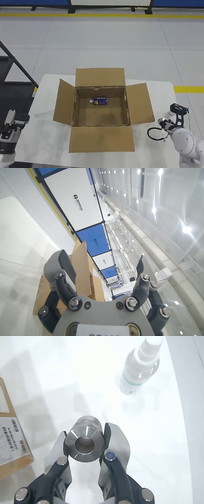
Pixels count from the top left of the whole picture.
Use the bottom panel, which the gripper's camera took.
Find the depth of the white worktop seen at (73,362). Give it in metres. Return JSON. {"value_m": 0.247}
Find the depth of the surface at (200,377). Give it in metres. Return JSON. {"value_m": 0.749}
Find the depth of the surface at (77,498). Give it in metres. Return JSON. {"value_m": 0.267}
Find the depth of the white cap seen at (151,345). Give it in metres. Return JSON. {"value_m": 0.107}
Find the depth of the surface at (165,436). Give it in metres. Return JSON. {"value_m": 0.240}
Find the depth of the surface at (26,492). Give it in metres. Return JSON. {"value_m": 0.062}
